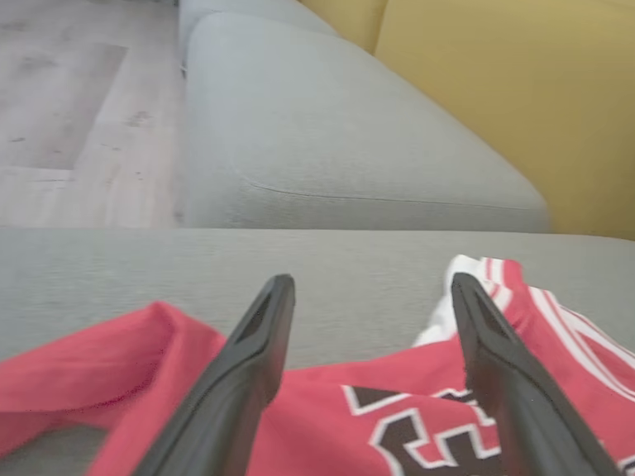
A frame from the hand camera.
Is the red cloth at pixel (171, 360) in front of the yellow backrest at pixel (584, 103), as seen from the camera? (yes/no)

Yes

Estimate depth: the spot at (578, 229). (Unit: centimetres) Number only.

65.8

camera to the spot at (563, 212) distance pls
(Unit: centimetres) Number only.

67.8

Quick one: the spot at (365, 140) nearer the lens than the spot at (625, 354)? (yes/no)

No

